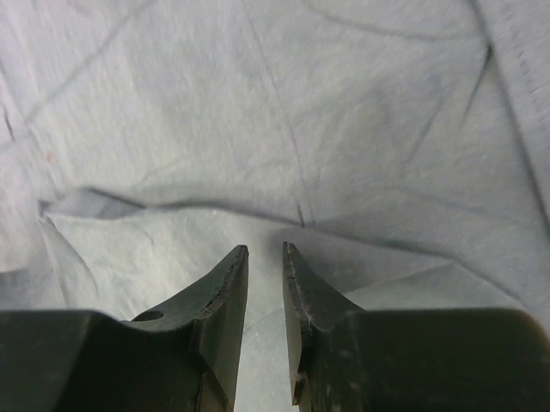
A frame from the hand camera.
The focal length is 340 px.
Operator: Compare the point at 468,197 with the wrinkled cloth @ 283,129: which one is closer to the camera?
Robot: From the camera's viewpoint, the closer of the point at 468,197 and the wrinkled cloth @ 283,129 is the point at 468,197.
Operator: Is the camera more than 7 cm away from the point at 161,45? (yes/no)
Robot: Yes
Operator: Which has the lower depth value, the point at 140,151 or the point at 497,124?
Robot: Between the point at 497,124 and the point at 140,151, the nearer to the camera turns out to be the point at 497,124.
